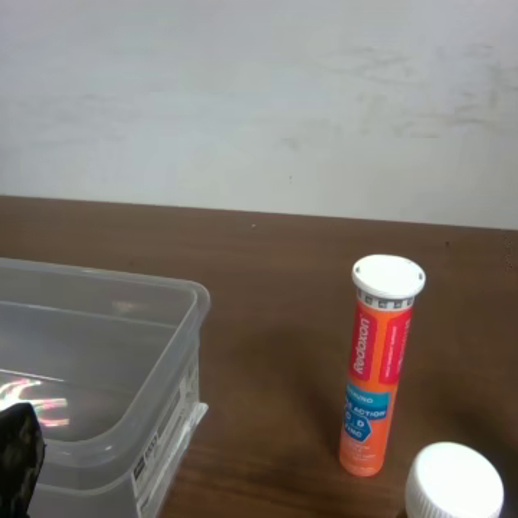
<question>Taking the white cap at <453, 489> as the reference, is the container at <390, 279> closer or farther from the camera's point of view?</question>
<answer>farther</answer>
<question>The white cap at <453, 489> is the goal: which vertical direction on screen gets the container at <390, 279> there?</question>
<answer>down</answer>
<question>What horizontal direction in the frame should the container at <390, 279> be shifted so that it lines up with the gripper?</question>
<answer>left</answer>
<question>Based on the image, should the gripper go right or left to line up with the white cap at <453, 489>?</question>
<answer>right</answer>
